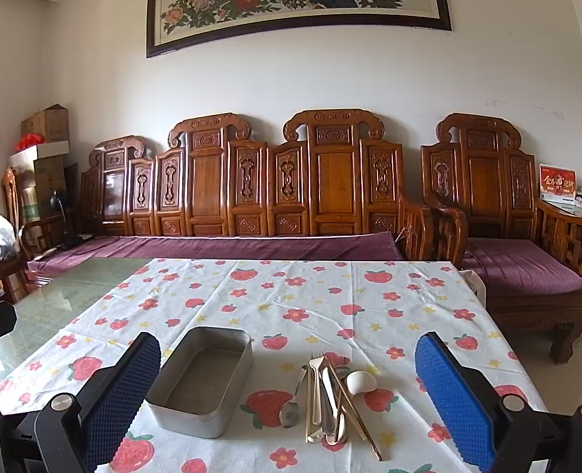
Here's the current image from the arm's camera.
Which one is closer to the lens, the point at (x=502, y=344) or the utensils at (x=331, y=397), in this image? Should be the utensils at (x=331, y=397).
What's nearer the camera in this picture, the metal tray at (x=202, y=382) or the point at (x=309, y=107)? The metal tray at (x=202, y=382) is the nearer one.
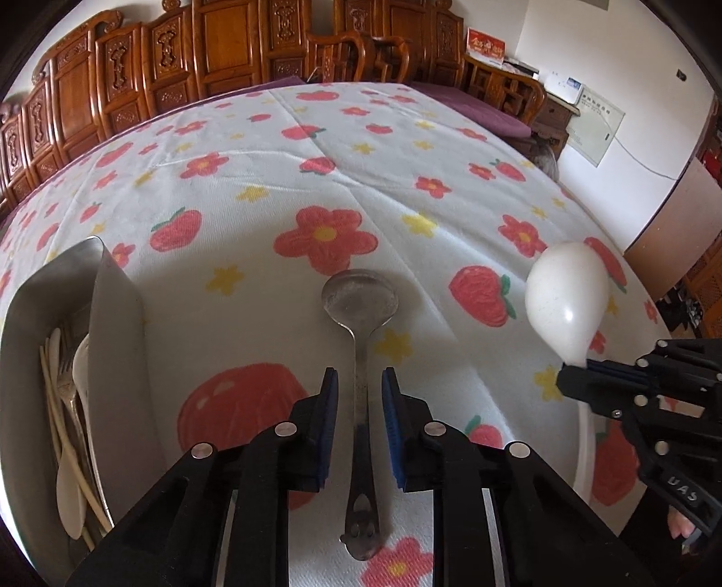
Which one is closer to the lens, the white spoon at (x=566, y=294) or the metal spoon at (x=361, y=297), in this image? Should be the white spoon.
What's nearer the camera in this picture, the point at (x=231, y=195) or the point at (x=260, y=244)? The point at (x=260, y=244) is the nearer one.
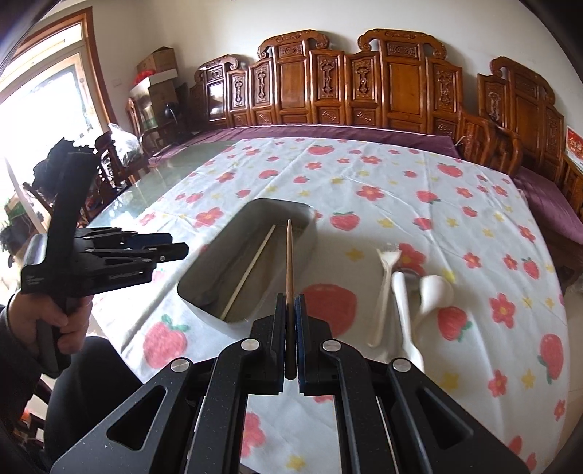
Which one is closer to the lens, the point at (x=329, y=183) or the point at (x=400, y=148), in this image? Should be the point at (x=329, y=183).
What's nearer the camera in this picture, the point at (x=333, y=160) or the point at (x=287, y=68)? The point at (x=333, y=160) is the nearer one.
